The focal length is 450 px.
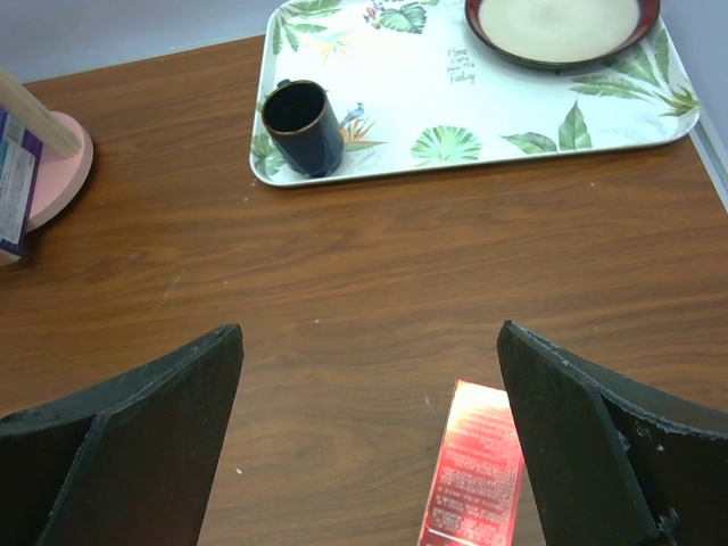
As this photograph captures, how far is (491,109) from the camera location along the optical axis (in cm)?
46.8

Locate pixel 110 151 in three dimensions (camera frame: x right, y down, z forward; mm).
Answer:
(-323, -158, 546)

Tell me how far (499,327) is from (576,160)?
7.43 inches

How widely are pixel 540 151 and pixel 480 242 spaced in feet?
0.378

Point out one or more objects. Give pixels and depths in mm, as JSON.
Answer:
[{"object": "carton", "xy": [472, 471], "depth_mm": 299}]

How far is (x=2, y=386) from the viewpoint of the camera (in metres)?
0.432

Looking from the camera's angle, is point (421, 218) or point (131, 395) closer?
point (131, 395)

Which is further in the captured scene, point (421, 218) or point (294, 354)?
point (421, 218)

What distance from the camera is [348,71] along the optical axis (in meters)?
0.529

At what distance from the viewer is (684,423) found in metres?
0.066

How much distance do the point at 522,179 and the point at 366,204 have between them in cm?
15.5

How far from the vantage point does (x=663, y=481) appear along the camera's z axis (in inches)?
2.49

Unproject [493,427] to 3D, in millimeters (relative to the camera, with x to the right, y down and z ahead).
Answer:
(83, 102, 309)

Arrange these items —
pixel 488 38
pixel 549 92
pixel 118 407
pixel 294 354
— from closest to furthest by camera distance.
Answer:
1. pixel 118 407
2. pixel 294 354
3. pixel 549 92
4. pixel 488 38

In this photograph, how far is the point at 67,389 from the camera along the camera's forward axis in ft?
1.375

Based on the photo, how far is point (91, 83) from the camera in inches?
23.94

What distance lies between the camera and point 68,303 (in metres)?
0.461

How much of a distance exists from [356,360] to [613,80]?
1.277ft
